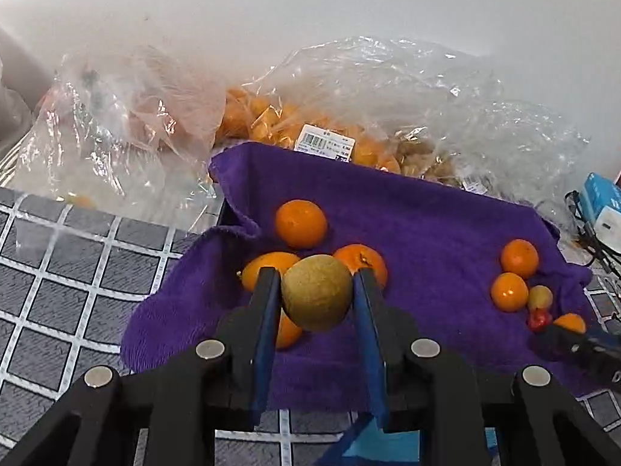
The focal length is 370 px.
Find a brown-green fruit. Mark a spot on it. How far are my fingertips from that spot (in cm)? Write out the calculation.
Where the fingertips would meet: pixel (314, 280), depth: about 13.1 cm
Brown-green fruit: pixel (316, 286), depth: about 10.9 cm
Ahead = object depth - fingertip depth = 10.9 - 13.1 = -2.2 cm
Right of the fingertips: about 0.1 cm
Down from the fingertips: about -0.4 cm
Distance = sqrt(ahead^2 + right^2 + down^2) = sqrt((-2.2)^2 + 0.1^2 + (-0.4)^2) = 2.2 cm
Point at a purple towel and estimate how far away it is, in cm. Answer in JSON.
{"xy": [440, 237], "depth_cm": 34.4}
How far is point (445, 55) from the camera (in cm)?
36.5
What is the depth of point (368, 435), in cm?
17.7
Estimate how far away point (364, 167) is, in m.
0.35
